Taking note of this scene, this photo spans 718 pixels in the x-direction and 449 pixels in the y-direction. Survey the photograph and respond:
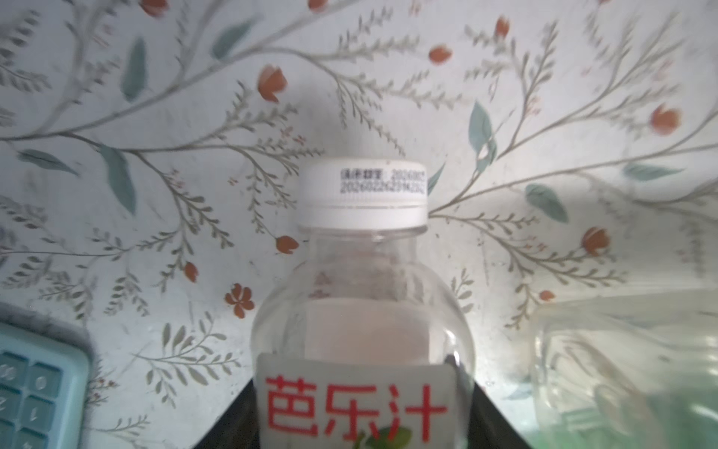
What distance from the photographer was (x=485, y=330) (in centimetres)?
12.1

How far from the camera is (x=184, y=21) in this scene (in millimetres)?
126

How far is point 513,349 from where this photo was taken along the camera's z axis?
12.0cm

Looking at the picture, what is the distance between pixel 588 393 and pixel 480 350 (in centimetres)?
5.1

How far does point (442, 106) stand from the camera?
11.5 cm

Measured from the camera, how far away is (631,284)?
11.1 centimetres

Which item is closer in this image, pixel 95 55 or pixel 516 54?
pixel 516 54

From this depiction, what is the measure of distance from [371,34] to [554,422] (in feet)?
0.629

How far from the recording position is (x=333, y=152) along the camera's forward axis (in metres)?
0.123

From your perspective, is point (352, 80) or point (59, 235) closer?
point (352, 80)

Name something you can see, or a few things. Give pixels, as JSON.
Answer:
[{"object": "clear neighbour", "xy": [622, 369]}]

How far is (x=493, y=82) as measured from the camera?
11.2 centimetres

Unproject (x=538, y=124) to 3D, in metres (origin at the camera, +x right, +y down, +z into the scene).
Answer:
(0.079, -0.041, 0.111)

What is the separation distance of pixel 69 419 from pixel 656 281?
0.989 feet

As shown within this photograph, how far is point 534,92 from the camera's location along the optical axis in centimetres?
11.0

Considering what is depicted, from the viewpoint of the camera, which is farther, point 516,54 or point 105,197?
point 105,197

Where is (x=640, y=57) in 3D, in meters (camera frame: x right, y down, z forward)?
(0.116, -0.065, 0.104)

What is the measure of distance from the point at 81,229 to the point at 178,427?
0.395 feet
